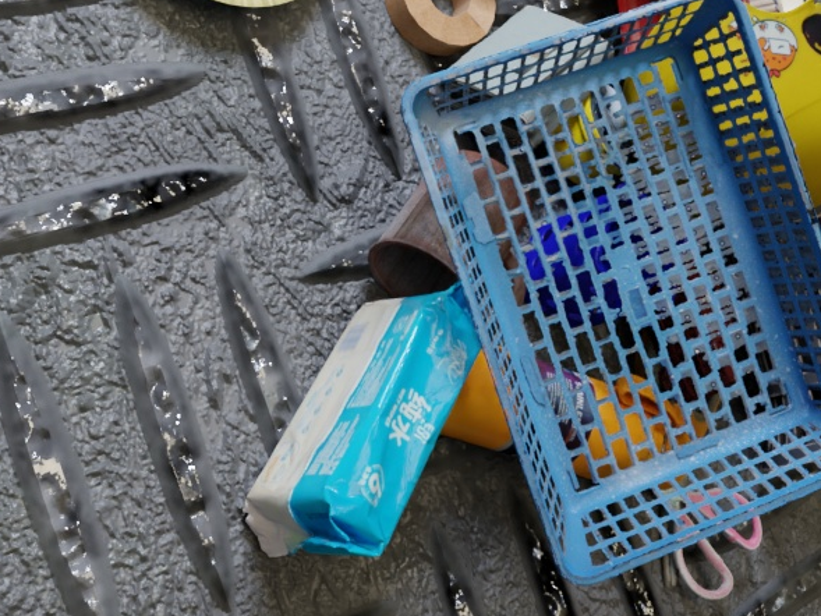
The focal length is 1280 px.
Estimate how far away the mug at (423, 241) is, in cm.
98.9
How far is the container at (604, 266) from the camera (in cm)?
105.5
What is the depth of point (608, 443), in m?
0.96
